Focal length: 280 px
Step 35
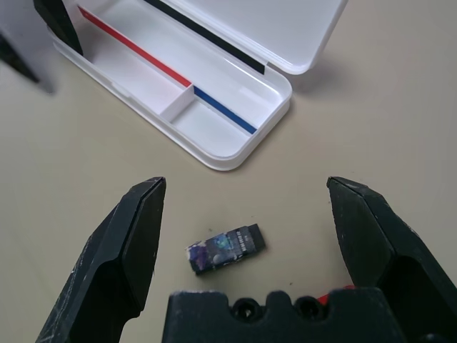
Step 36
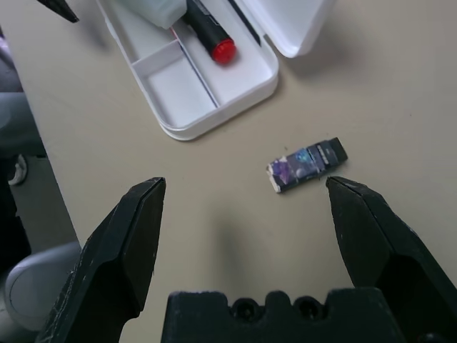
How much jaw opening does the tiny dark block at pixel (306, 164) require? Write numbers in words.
Two centimetres.

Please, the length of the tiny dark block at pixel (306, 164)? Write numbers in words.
Four centimetres.

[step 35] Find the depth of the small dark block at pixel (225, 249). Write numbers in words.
Sixteen centimetres.

